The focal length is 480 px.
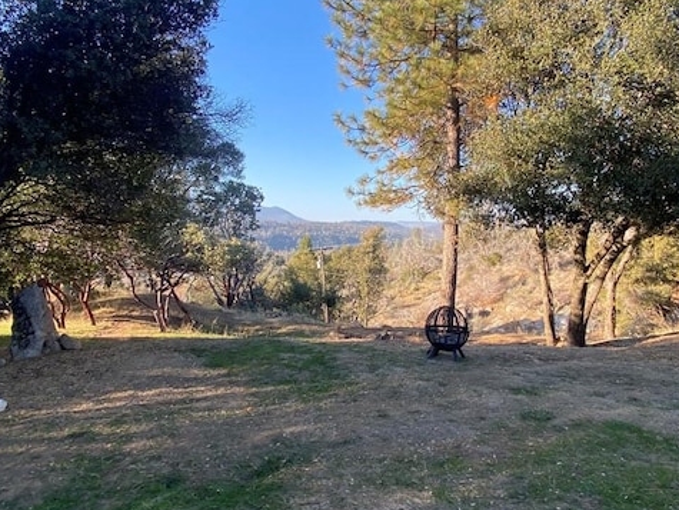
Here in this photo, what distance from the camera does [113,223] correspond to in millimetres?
7833

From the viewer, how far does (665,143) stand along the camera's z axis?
646cm

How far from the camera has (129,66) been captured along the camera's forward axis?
237 inches

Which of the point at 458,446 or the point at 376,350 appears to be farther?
the point at 376,350

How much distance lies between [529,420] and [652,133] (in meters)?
4.82

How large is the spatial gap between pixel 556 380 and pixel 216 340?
6.50 metres

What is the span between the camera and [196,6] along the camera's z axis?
6.50m

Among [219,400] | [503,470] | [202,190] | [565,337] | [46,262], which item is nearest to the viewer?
[503,470]

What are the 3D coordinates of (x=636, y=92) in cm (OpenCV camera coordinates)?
(437, -239, 667)

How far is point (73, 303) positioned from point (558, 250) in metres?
15.4

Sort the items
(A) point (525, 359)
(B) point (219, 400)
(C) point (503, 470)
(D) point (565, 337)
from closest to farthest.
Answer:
(C) point (503, 470) → (B) point (219, 400) → (A) point (525, 359) → (D) point (565, 337)

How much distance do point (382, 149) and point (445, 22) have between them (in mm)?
3170

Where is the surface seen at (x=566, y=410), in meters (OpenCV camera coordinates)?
(2.29, 1.57, 4.70)

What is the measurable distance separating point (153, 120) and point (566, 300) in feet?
67.3

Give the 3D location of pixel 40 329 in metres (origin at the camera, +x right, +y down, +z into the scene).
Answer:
(-4.90, 1.22, 8.34)

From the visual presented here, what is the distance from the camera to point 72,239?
8.58 metres

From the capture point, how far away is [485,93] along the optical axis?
30.5 feet

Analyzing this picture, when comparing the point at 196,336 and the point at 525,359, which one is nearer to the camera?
the point at 525,359

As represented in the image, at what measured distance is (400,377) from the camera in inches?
246

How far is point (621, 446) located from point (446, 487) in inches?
64.3

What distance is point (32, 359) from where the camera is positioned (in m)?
7.99

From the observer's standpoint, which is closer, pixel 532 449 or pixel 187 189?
pixel 532 449

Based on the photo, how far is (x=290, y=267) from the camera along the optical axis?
33.0 meters
